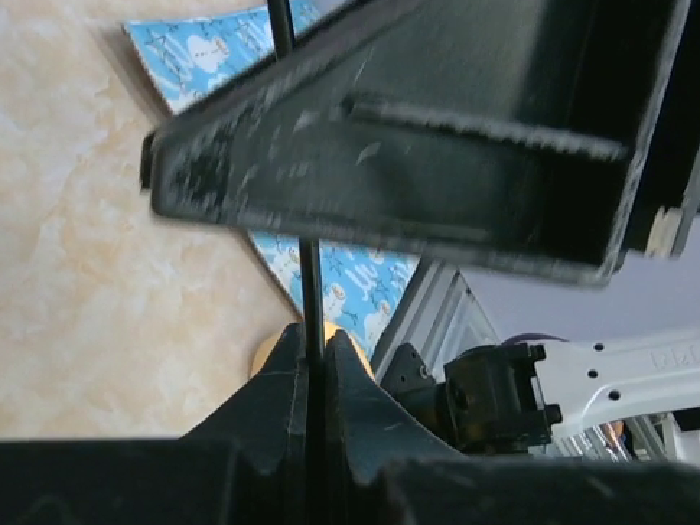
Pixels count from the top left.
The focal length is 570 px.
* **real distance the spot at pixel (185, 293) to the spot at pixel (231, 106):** 31.8 cm
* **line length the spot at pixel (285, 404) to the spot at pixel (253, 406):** 0.5 cm
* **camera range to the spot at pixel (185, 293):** 38.6 cm
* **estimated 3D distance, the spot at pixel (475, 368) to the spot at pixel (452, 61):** 37.1 cm
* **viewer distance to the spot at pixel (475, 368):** 44.1 cm
